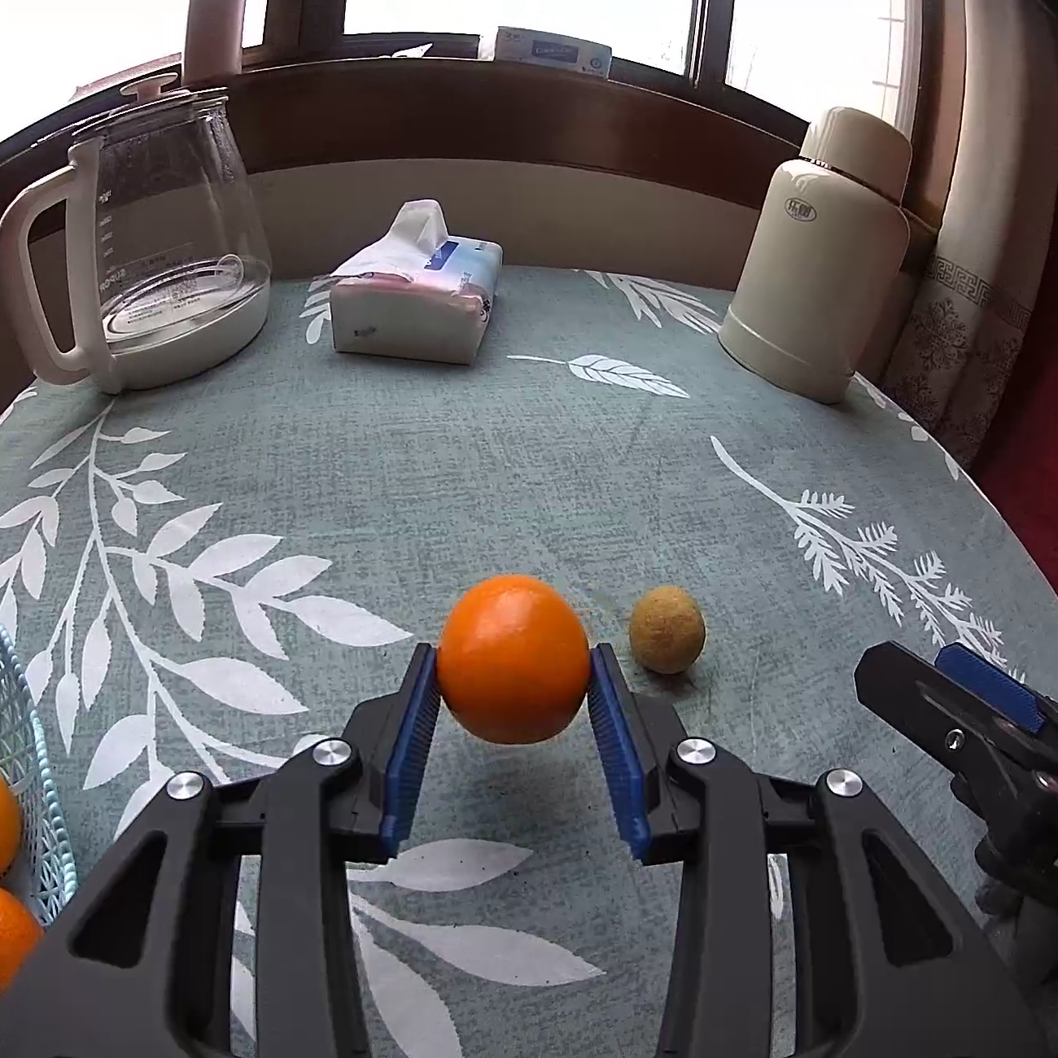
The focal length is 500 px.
For a two-finger grasp, how wide is the orange @ (513, 644)?
a: 22 mm
b: 88 mm
c: 55 mm
d: 35 mm
Answer:
d: 35 mm
Depth reading at the tissue pack @ (417, 291)?
a: 120 mm
b: 176 mm
c: 260 mm
d: 81 mm
Answer:
c: 260 mm
I need to know which is nearer the camera, the orange @ (513, 644) or the smaller yellow-brown fruit @ (666, 630).
a: the smaller yellow-brown fruit
b: the orange
Answer:
b: the orange
Any idea how far the tissue pack @ (417, 291) is from the orange @ (513, 644)?
a: 915 mm
b: 115 mm
c: 459 mm
d: 230 mm
Answer:
d: 230 mm
